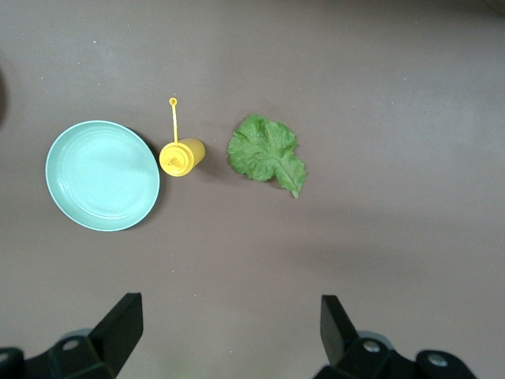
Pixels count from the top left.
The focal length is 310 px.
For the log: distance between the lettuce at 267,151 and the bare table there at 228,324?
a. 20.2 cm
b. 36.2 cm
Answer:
b
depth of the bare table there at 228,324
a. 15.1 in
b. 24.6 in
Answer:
b
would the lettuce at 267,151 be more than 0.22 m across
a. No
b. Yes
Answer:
a
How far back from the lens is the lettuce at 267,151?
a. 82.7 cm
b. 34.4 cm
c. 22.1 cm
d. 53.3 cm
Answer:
d
